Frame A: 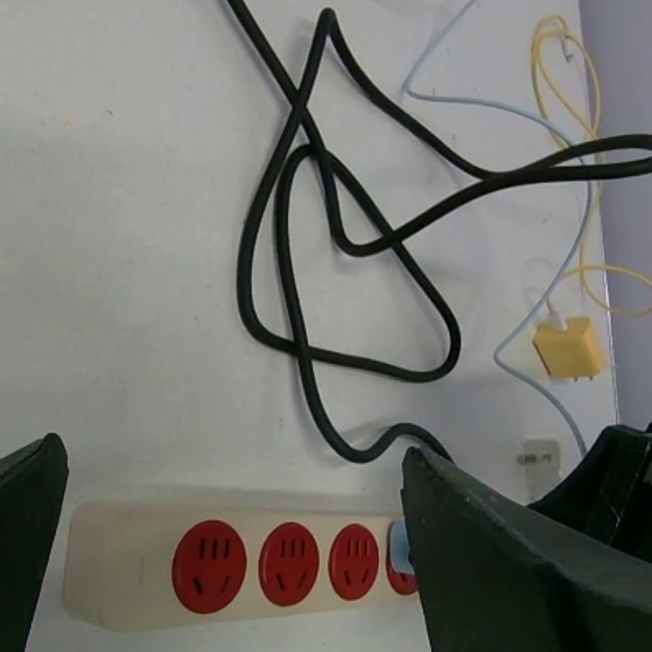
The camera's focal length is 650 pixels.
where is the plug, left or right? right
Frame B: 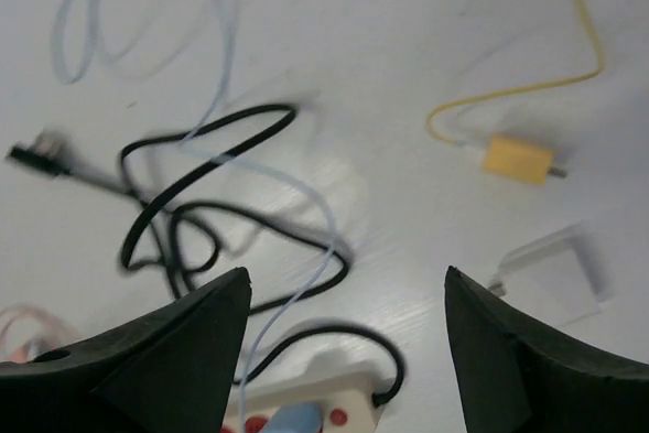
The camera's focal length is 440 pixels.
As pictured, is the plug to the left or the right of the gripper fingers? right
